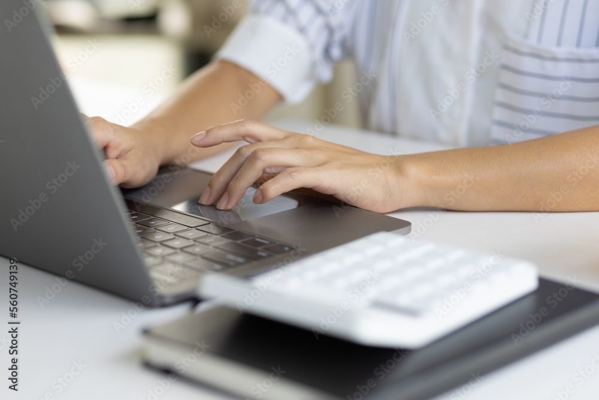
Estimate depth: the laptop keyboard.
approximately 70.4 centimeters
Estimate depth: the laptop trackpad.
approximately 88.2 centimeters
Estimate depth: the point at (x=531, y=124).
approximately 119.1 centimeters
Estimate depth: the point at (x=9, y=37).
approximately 61.0 centimeters
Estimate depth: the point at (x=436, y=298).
approximately 57.8 centimeters
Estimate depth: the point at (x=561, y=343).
approximately 61.6 centimeters
